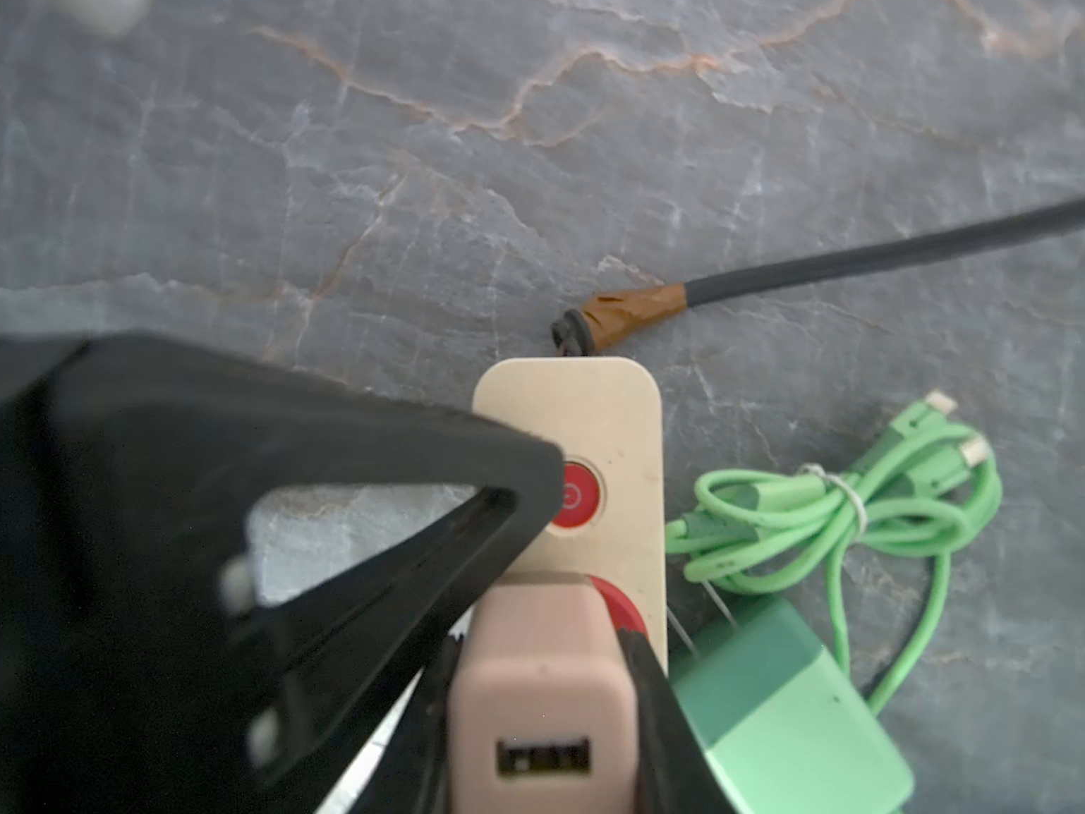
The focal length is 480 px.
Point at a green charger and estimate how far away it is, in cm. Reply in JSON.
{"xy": [781, 709], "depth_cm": 11.3}
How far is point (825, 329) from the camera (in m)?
0.148
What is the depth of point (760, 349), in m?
0.146
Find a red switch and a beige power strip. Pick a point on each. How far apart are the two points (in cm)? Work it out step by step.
Red switch: pixel (574, 494), depth: about 11.3 cm
Beige power strip: pixel (612, 422), depth: about 11.3 cm
Offset in the image plane: about 1.8 cm
Depth offset = 11.3 - 11.3 = 0.0 cm
Total distance = sqrt(offset in the image plane^2 + depth offset^2) = sqrt(1.8^2 + 0.0^2) = 1.8 cm
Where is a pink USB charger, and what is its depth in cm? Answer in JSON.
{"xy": [542, 671], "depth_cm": 6.6}
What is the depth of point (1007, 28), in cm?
15.5
